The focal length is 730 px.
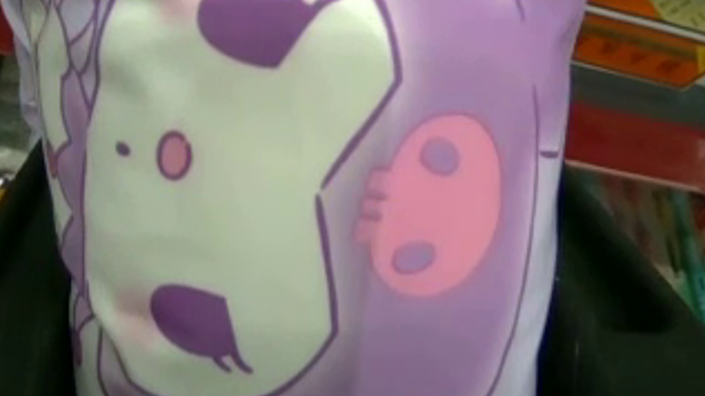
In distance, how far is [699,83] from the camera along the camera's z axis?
0.44m

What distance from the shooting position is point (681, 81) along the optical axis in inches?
17.15

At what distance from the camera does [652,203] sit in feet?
3.16

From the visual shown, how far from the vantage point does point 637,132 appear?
43.2 cm

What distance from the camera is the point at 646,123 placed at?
43.0 centimetres
